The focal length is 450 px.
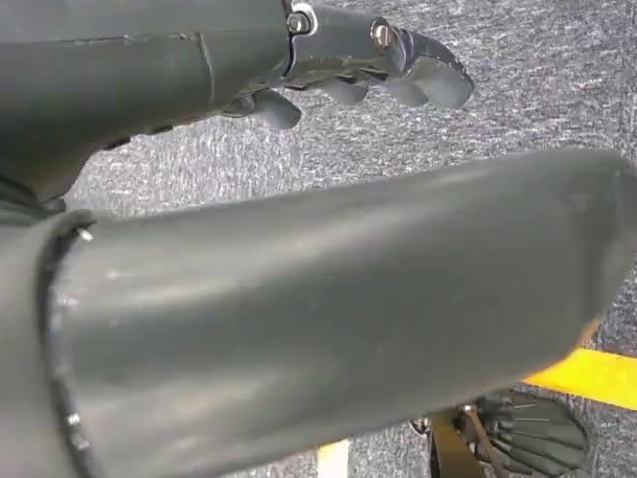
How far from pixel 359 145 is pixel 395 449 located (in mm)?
407

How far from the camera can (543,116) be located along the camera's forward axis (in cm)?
45.4

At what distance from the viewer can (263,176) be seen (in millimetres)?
710

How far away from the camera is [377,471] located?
60.0cm

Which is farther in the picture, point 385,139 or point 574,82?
point 385,139

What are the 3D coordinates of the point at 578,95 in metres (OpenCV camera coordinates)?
(0.266, -0.147, 0.432)

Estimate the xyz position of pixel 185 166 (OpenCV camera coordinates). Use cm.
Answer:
(-23.2, -12.7, 81.8)

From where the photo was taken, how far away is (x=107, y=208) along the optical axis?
0.971 meters

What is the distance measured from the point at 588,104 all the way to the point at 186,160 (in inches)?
24.96

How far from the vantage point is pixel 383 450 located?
59.4 cm

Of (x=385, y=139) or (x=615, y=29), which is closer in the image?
(x=615, y=29)

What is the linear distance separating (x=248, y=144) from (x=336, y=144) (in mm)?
171

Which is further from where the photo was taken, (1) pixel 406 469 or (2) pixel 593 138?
(1) pixel 406 469

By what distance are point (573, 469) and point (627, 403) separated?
0.287 feet

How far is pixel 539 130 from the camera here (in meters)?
0.457

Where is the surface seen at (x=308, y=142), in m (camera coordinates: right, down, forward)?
(-0.014, -0.139, 0.654)

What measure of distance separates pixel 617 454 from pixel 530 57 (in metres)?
0.417

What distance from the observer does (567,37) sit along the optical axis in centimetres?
43.7

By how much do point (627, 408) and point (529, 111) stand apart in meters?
0.318

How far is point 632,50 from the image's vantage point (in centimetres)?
40.2

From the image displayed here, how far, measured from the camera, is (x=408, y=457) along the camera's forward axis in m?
0.571
